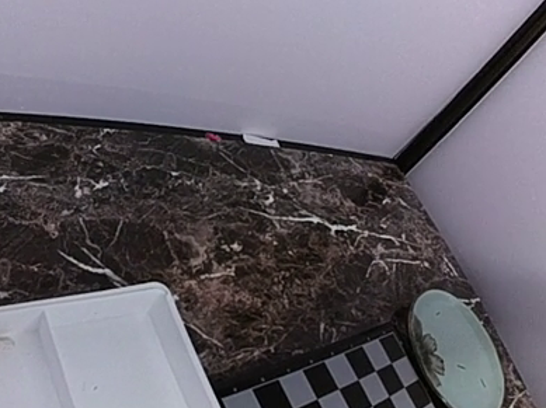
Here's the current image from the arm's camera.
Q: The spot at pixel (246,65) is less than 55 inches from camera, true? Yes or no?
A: yes
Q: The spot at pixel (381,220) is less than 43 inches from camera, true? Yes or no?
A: yes
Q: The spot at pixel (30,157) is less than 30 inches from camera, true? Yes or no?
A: yes
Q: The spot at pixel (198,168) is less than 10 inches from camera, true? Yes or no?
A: no
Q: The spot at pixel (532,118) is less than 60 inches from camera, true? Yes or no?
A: yes
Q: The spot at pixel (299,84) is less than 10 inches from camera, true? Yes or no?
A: no
